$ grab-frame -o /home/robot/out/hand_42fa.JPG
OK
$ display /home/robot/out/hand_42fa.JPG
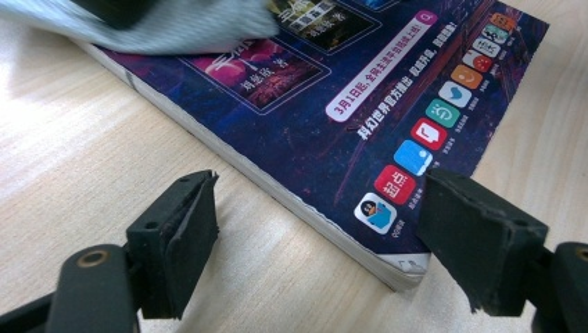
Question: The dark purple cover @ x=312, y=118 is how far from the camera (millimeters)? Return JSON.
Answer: {"estimate_mm": 121}

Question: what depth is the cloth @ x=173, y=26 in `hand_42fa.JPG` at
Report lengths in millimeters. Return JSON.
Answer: {"estimate_mm": 136}

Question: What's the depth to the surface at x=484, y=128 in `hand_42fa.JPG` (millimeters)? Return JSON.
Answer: {"estimate_mm": 127}

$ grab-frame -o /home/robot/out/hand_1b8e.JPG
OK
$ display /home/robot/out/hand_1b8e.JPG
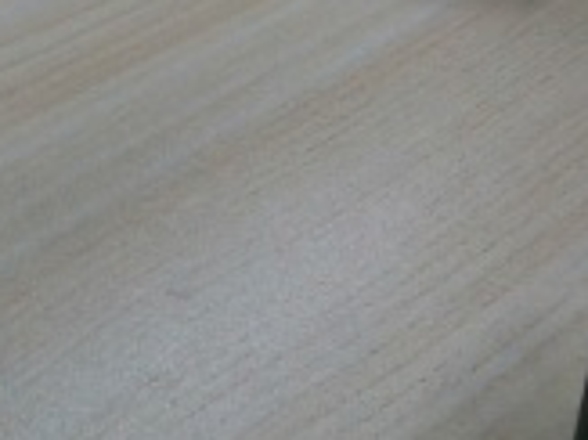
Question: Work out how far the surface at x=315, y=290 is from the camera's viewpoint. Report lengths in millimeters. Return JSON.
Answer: {"estimate_mm": 114}

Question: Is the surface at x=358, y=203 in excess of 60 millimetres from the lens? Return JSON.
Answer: {"estimate": true}

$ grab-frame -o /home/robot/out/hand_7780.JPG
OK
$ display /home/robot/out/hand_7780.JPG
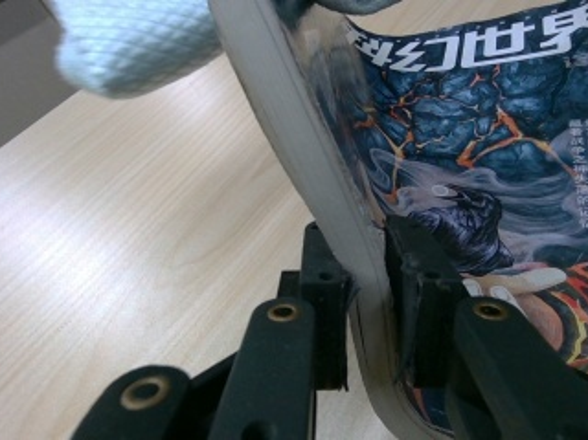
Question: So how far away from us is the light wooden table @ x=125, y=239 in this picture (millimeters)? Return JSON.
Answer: {"estimate_mm": 252}

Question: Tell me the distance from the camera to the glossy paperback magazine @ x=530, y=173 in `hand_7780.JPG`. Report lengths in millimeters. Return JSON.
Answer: {"estimate_mm": 117}

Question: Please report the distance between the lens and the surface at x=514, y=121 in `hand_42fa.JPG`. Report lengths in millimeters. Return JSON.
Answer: {"estimate_mm": 145}

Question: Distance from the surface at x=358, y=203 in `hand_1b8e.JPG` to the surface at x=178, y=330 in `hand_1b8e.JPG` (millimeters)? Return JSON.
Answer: {"estimate_mm": 35}

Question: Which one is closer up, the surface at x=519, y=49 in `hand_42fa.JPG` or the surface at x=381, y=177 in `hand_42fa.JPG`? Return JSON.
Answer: {"estimate": "surface at x=381, y=177 in `hand_42fa.JPG`"}

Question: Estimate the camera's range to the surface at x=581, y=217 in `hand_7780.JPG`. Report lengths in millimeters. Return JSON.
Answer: {"estimate_mm": 104}

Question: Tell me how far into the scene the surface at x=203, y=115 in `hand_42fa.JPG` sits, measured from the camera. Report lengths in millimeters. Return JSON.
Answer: {"estimate_mm": 117}

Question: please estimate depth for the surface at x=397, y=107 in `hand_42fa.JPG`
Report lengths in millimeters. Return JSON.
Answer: {"estimate_mm": 128}

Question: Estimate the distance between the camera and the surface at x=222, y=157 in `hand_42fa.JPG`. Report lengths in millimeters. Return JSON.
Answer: {"estimate_mm": 120}

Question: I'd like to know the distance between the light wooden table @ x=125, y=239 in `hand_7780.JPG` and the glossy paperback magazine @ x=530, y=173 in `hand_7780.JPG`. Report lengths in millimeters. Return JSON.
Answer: {"estimate_mm": 222}

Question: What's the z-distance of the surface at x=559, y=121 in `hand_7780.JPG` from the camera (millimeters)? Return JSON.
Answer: {"estimate_mm": 119}

